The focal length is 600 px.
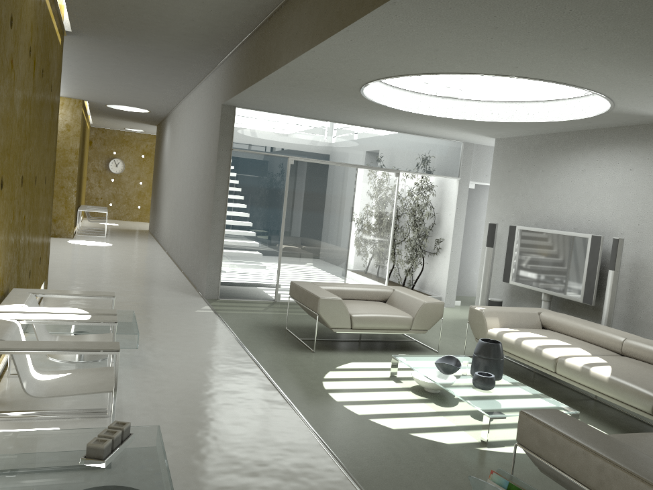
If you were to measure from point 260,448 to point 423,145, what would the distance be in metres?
6.60

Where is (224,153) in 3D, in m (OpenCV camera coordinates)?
(-1.41, -1.27, 8.25)

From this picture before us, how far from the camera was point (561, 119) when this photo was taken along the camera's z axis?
662 centimetres

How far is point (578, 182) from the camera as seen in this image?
7166 mm

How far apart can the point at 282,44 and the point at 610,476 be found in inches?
171

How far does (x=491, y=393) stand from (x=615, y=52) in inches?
102

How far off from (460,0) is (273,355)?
3.72 metres

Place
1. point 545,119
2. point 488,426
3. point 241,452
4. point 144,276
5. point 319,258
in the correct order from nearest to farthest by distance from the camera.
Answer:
point 241,452
point 488,426
point 545,119
point 319,258
point 144,276

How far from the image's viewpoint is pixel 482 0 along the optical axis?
10.5ft

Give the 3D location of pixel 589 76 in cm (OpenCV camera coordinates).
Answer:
(203, -130, 458)

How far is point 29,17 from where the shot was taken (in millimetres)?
4482

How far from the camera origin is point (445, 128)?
8244 mm

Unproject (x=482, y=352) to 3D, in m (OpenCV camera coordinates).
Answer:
(1.30, 0.90, 4.95)

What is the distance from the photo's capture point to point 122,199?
72.5ft

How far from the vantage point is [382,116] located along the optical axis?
773 cm

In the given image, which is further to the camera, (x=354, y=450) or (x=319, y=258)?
(x=319, y=258)

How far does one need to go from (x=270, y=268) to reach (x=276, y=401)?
426cm

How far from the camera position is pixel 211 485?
123 inches

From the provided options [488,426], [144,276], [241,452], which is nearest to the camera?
[241,452]

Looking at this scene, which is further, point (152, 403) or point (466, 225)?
point (466, 225)

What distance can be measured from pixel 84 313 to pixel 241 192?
469cm

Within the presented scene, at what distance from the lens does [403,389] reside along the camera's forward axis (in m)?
5.11
